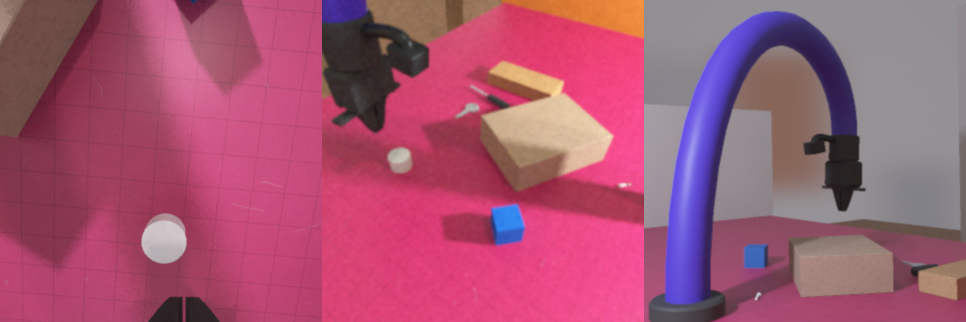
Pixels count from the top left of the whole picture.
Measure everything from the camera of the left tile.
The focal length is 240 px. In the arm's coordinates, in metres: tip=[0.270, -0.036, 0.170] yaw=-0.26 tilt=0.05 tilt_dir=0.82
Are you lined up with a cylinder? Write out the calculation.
Cylinder: at (164, 238)
Where the gripper would land: (181, 247)
Gap right in the picture ≈ -0.014 m
Gap up in the picture ≈ 0.016 m
Picture right, in the arm's axes = (cos(yaw), sin(yaw)) = (cos(-0.26), sin(-0.26)) = (0.966, -0.257)
Picture up, in the arm's axes = (-sin(yaw), cos(yaw)) = (0.257, 0.966)
Move = gap right × picture right + gap up × picture up = -0.014 × (0.966, -0.257) + 0.016 × (0.257, 0.966) = (-0.009, 0.019) m
New position = tip + move = (0.270, -0.036) + (-0.009, 0.019) = (0.261, -0.017) m
Length of the move = √((-0.009)² + 0.019²) = 0.021 m
Lined up (within 0.02 m)? 0.021 ≥ 0.02, so no
